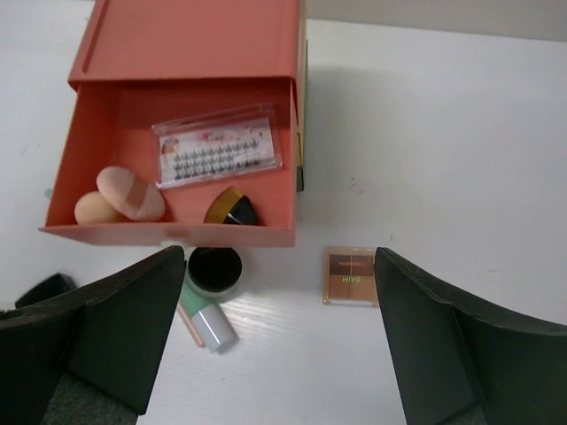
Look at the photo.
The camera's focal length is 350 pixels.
To stop the mint tube from being pushed sideways into the palette, which side of the mint tube should a stopper go on, right or left, as the camera sees it? -> Right.
Which of the mint tube or the palette would a right-to-left scan of the image pass over second? -> The mint tube.
